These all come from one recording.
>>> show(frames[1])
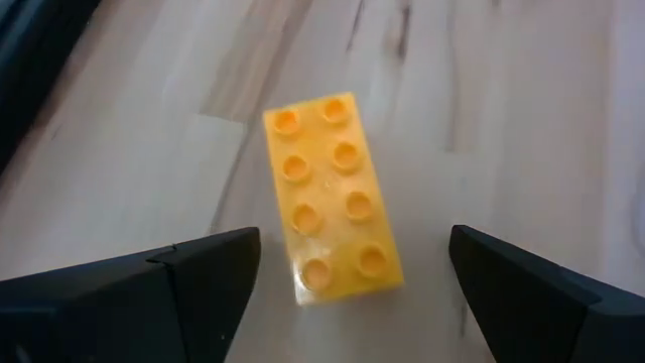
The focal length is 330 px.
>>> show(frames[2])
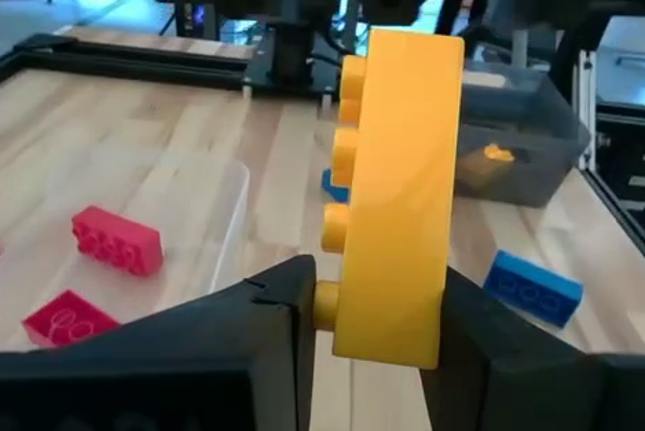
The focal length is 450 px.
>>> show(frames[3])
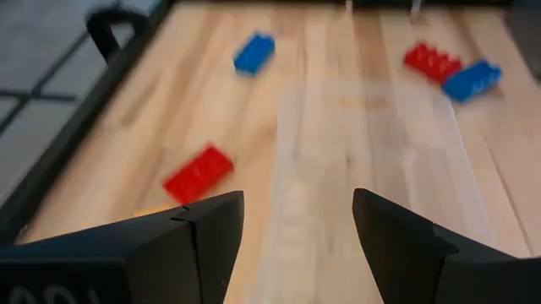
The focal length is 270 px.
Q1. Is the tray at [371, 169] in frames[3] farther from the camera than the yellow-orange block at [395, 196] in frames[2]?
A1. yes

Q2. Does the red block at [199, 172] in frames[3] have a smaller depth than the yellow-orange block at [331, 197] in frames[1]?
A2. no

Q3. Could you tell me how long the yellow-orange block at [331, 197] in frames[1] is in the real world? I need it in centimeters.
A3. 6.2 centimetres

